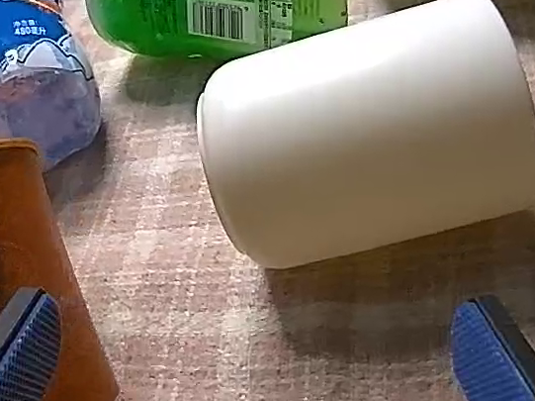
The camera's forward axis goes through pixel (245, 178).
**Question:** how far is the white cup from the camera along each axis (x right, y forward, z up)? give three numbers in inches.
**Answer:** (1.5, 6.3, 0.1)

